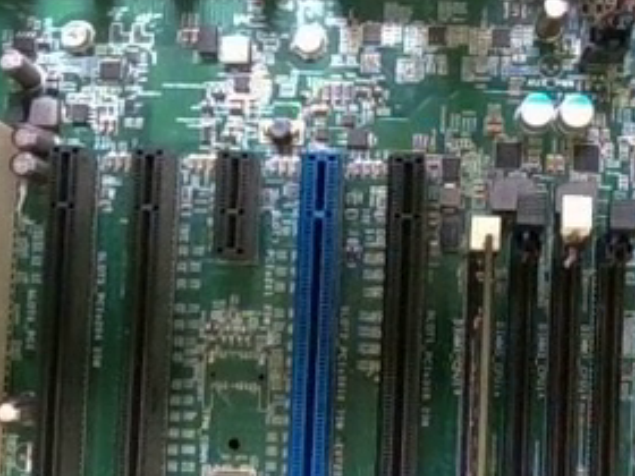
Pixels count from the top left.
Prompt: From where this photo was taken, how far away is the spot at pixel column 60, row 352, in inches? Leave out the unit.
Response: 8.4

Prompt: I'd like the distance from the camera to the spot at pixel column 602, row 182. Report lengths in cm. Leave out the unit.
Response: 21.2

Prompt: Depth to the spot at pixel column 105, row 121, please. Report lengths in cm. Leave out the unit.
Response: 23.0

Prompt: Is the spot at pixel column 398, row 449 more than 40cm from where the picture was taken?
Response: no

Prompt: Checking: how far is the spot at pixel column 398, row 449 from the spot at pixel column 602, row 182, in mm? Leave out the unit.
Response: 80

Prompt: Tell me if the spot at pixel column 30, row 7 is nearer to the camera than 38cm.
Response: yes

